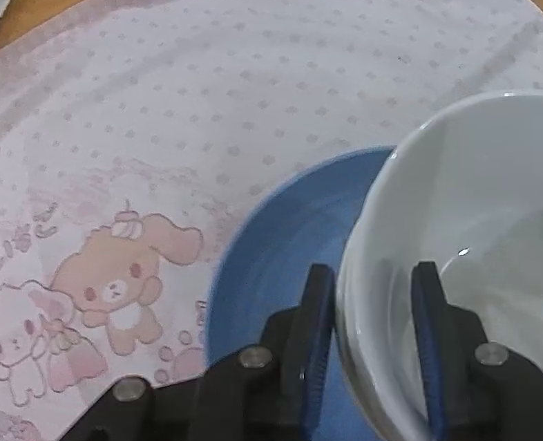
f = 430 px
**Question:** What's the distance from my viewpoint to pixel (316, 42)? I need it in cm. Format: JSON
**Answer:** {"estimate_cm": 29.4}

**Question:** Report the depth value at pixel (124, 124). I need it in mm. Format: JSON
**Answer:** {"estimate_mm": 290}

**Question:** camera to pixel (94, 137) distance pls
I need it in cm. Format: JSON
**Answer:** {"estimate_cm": 28.9}

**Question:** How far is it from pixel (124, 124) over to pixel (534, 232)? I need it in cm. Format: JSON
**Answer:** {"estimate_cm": 26.7}

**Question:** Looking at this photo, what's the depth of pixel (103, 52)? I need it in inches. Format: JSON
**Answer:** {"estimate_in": 12.7}

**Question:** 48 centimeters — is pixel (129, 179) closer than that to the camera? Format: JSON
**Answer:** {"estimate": true}

